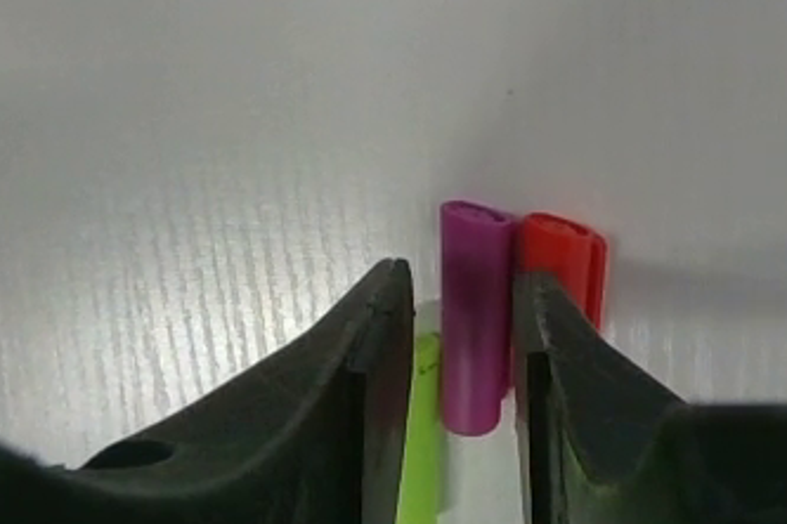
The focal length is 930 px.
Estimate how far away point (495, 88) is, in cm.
15.6
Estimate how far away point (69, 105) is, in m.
0.161
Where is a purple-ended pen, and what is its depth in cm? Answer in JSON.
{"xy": [473, 230], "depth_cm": 15.7}
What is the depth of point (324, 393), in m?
0.091
